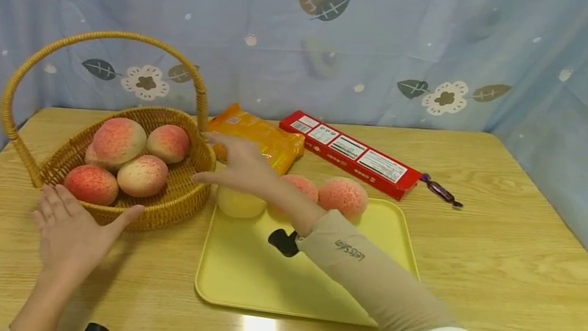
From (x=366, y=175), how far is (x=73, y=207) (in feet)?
1.52

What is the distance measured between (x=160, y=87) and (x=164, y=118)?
104 mm

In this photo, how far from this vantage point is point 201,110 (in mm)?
500

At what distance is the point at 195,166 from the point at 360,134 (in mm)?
378

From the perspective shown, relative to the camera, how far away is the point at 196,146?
58.6cm

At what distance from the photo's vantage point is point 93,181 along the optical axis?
46.0 cm

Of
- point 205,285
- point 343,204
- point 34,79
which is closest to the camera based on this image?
point 205,285

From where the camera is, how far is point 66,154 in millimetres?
503

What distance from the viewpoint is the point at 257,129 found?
0.65m

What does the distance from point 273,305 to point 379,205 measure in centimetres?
25.9

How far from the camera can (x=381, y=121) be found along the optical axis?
2.541 ft

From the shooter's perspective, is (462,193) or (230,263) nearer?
(230,263)

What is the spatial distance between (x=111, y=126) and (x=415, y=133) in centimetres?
63.0

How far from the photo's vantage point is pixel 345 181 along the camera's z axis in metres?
0.53

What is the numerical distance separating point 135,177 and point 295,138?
0.954 ft

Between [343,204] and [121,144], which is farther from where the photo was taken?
[343,204]

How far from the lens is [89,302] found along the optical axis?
419 millimetres

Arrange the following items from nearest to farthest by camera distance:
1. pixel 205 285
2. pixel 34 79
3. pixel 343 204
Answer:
pixel 205 285
pixel 343 204
pixel 34 79

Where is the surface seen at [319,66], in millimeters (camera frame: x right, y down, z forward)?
(50, -213, 660)

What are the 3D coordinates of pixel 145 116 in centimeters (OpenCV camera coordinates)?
(-26.9, -9.8, 59.0)

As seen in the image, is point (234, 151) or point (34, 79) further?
point (34, 79)

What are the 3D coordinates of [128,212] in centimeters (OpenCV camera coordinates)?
(-21.2, 6.6, 42.1)

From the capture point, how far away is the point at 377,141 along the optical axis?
2.490 feet
